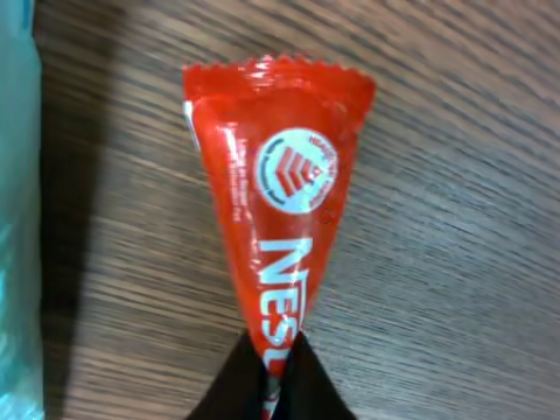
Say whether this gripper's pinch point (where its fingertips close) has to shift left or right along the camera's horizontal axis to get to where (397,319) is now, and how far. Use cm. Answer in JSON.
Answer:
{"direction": "right", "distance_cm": 3.4}

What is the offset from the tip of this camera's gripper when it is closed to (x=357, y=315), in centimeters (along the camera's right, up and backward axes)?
(2.3, 0.7, -0.6)

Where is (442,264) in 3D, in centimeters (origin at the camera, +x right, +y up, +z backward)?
(4.3, -1.4, -10.0)

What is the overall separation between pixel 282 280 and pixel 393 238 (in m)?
0.037

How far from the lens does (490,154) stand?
0.092m

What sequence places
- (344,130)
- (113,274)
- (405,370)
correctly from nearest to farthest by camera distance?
1. (344,130)
2. (113,274)
3. (405,370)

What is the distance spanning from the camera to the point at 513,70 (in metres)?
0.086

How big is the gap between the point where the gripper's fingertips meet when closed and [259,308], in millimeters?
28

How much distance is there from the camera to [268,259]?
69mm

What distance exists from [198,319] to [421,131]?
69 millimetres

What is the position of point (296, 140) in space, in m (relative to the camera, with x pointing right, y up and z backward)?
(0.003, 0.011, -0.062)

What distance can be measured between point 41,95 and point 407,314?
10.0cm

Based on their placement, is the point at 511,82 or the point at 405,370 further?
the point at 405,370

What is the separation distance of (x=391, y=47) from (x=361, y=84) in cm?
2.0

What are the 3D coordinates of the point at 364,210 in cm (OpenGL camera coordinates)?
(2.0, 0.0, -9.1)

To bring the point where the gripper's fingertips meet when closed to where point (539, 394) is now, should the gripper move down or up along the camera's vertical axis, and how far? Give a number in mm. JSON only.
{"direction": "down", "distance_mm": 26}

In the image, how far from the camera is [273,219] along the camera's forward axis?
0.218ft

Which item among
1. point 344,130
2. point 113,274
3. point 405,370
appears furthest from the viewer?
point 405,370

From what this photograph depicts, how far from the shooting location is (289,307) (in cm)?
7.2

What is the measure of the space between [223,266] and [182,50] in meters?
0.047

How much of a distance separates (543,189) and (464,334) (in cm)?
4.5

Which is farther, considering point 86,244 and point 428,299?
point 428,299

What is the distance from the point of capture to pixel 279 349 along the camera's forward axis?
0.075m

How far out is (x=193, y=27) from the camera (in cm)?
7.2

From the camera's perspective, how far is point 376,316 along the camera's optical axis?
0.102m

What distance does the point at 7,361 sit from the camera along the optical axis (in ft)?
0.234

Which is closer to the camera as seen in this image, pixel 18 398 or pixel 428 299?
pixel 18 398
